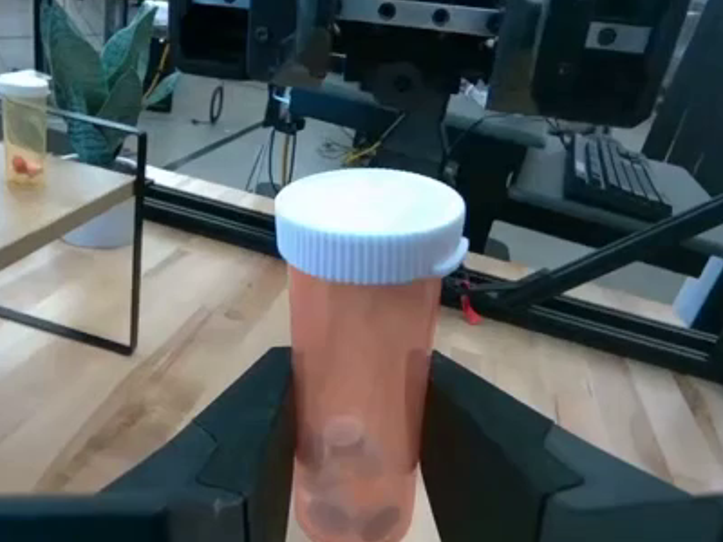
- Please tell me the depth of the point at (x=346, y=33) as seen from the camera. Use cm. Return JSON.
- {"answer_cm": 22.8}
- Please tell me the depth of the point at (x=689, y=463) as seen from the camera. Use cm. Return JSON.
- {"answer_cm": 48.6}
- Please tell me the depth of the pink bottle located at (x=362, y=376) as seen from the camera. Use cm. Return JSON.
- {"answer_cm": 7.9}
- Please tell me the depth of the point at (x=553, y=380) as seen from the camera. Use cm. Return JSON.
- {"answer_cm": 55.2}
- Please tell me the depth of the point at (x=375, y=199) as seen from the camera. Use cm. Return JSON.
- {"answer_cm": 7.7}
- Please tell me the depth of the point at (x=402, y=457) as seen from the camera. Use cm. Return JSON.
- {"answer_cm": 8.9}
